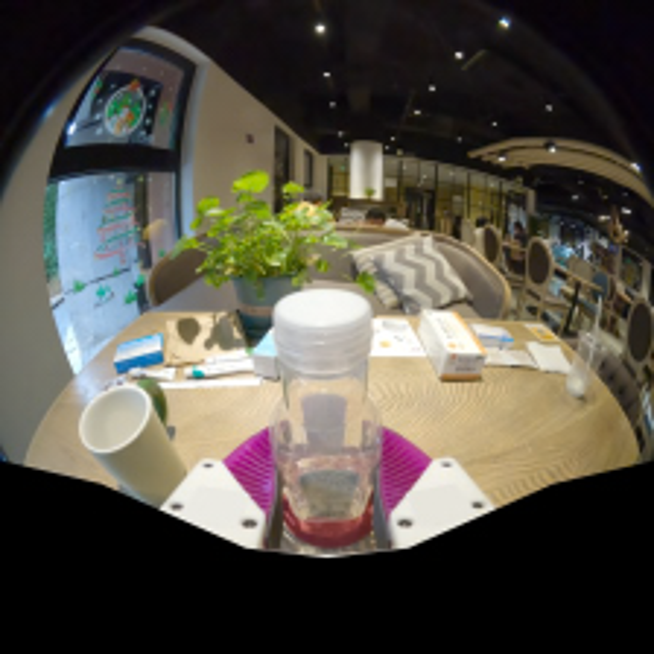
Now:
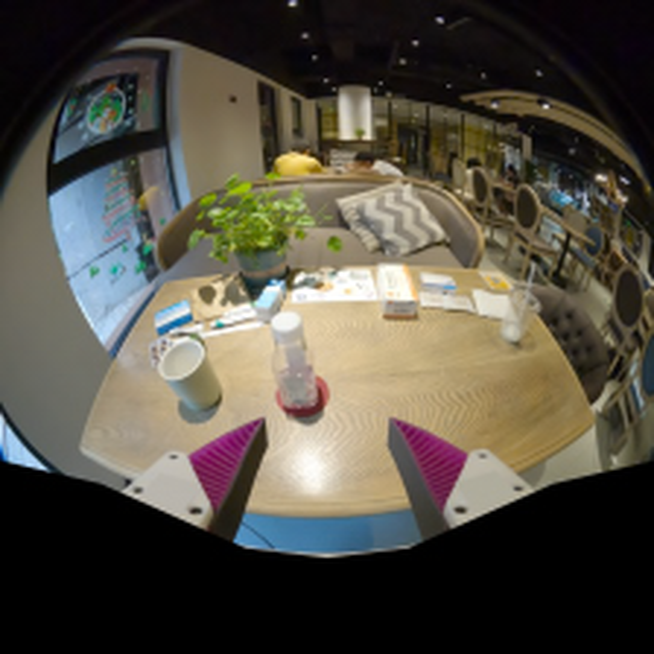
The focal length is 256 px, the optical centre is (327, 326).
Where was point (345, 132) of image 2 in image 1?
[356, 191]
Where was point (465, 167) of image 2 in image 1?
[474, 227]
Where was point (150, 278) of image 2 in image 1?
[141, 314]
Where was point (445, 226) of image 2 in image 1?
[466, 282]
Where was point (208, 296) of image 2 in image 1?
[189, 332]
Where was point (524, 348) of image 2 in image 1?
[588, 402]
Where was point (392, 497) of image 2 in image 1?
out of view
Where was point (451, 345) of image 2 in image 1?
[527, 411]
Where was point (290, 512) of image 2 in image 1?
out of view
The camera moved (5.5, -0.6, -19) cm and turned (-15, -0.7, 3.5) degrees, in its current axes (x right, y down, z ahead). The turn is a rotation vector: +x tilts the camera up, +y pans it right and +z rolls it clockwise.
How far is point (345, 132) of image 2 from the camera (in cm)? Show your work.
Same point in image 1: (356, 191)
Lens distortion: too large to triangulate
Depth ≈ 392.0 cm
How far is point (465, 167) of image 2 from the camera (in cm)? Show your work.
Same point in image 1: (474, 227)
Lens distortion: too large to triangulate
Depth ≈ 287.1 cm
